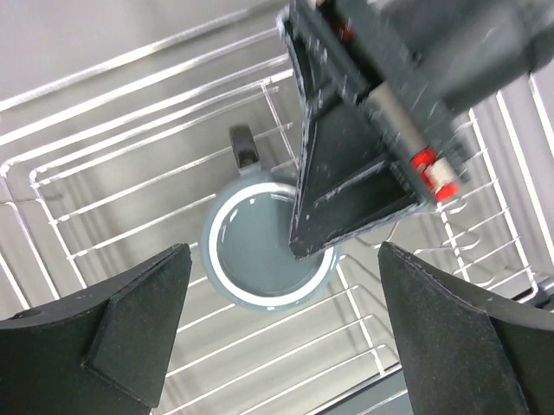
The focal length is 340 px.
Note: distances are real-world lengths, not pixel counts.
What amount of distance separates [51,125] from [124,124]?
5.7 centimetres

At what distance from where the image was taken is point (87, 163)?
27.9 centimetres

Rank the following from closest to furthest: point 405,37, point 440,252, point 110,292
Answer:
point 110,292 → point 405,37 → point 440,252

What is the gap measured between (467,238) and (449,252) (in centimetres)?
2.4

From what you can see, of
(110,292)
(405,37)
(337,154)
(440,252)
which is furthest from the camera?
(440,252)

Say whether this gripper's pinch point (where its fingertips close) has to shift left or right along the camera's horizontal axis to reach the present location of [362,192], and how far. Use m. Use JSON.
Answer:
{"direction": "right", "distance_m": 0.037}

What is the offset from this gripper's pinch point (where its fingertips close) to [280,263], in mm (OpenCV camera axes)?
(-2, 12, 42)

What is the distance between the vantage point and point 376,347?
32.0cm

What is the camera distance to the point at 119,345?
3.42 inches

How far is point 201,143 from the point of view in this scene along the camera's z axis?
29.2 cm

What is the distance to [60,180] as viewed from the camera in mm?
277

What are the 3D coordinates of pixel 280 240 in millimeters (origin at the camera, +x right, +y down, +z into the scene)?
(0, 18, 191)

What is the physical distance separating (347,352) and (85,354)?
28.8 cm

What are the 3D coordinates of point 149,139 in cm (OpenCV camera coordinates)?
(-11.2, -5.8, 28.6)

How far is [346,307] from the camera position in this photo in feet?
1.038

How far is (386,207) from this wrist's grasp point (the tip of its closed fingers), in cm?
5.1

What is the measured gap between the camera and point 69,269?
281mm

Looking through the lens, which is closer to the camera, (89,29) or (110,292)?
(110,292)

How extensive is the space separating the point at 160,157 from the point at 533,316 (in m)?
0.275

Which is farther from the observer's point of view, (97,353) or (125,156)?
(125,156)

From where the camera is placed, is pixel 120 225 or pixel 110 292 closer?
pixel 110 292

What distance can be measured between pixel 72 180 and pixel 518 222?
419mm

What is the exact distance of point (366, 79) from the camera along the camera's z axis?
0.130 meters

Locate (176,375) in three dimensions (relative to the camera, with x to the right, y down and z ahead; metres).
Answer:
(-0.093, 0.149, 0.297)

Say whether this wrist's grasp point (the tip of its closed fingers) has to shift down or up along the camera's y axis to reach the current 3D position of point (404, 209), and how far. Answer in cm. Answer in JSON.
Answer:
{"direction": "up", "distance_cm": 1.8}

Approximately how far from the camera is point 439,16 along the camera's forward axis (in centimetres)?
11.8

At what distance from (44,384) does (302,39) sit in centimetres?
13.8
